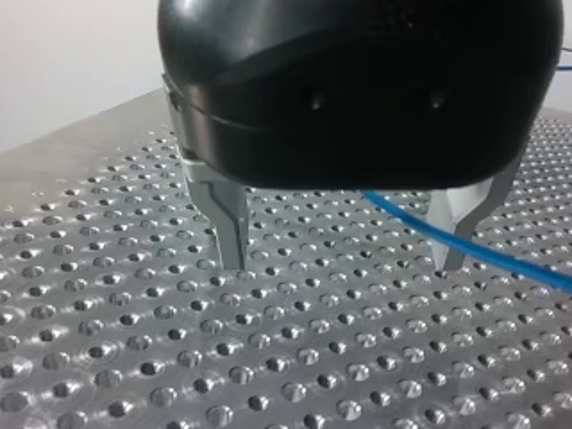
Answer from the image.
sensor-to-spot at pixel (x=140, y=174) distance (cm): 33.0
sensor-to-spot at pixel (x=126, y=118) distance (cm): 41.4
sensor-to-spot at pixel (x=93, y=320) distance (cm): 21.0
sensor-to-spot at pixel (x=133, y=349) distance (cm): 19.9
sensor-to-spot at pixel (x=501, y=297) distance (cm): 26.8
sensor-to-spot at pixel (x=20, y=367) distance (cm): 18.4
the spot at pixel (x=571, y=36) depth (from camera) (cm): 108.8
